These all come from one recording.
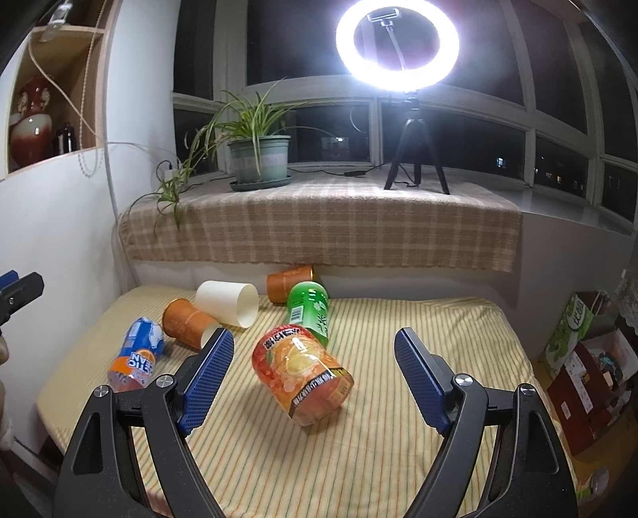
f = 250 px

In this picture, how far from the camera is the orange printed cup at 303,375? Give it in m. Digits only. 0.213
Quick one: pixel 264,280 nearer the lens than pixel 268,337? no
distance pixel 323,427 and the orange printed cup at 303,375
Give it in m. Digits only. 0.080
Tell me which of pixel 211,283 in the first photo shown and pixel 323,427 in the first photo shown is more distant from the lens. pixel 211,283 in the first photo shown
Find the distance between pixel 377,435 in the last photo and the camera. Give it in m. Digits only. 0.211
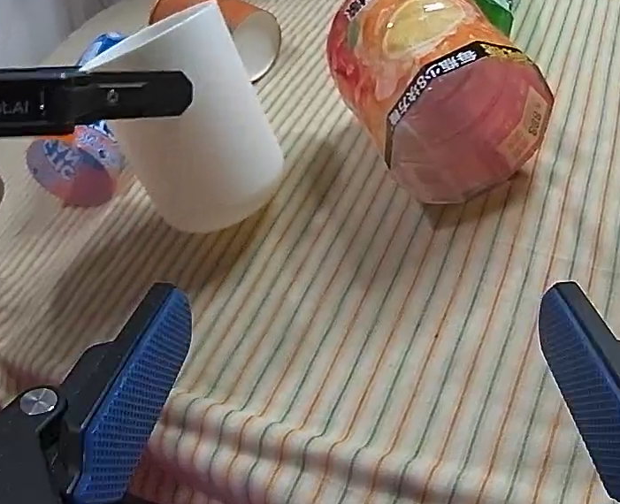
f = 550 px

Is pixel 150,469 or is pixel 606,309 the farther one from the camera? pixel 150,469
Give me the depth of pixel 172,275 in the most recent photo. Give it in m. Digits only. 0.282
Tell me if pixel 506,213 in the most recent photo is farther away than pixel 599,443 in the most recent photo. yes
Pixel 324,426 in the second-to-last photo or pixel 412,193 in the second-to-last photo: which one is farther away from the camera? pixel 412,193 in the second-to-last photo
